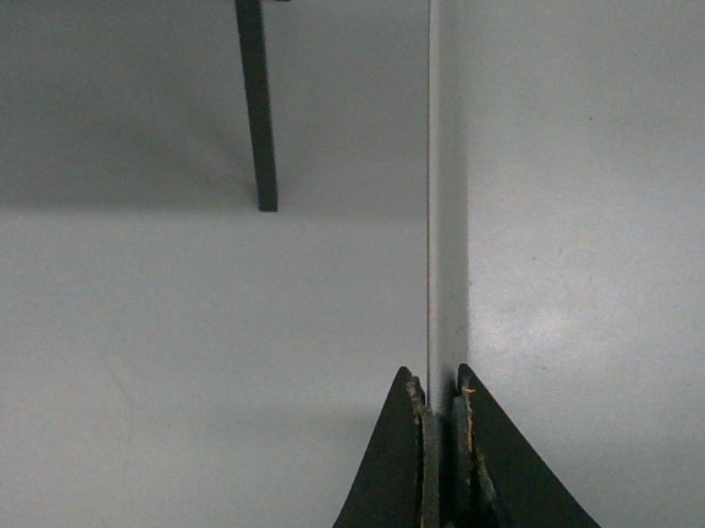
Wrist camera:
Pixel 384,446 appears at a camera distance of 0.077 meters.
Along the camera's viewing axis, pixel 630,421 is 0.102 meters out.
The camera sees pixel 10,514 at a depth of 0.878 meters.
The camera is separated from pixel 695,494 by 0.099 meters.
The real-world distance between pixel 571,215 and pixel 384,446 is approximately 0.064 meters.
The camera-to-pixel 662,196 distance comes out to 0.115 meters.
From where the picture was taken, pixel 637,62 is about 0.125 meters away.
